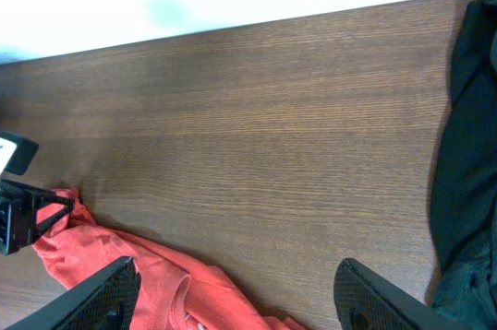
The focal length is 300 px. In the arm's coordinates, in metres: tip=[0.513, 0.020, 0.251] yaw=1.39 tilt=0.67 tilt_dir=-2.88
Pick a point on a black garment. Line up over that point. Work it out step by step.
Black garment: pixel (481, 220)
Where the gripper would land: (312, 231)
Error right in the picture ~ 0.156 m
Error up in the picture ~ 0.013 m
Picture right, in the arm's axes = (cos(yaw), sin(yaw)) = (cos(1.39), sin(1.39)) = (0.180, 0.984)
Picture up, in the arm's axes = (-sin(yaw), cos(yaw)) = (-0.984, 0.180)
Move = error right * picture right + error up * picture up = 0.156 * (0.180, 0.984) + 0.013 * (-0.984, 0.180) = (0.015, 0.156) m
Target = tip + move = (0.513, 0.020) + (0.015, 0.156) = (0.528, 0.176) m
Distance to move = sqrt(0.015**2 + 0.156**2) = 0.157 m
Already lined up (within 0.02 m)? 0.157 >= 0.02, so no
